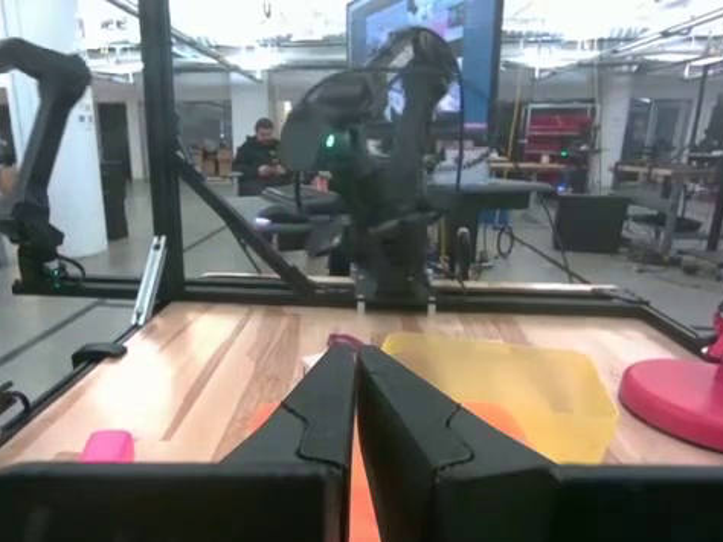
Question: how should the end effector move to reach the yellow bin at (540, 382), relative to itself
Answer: Right: 21.4 centimeters, down: 20.7 centimeters, forward: 31.6 centimeters.

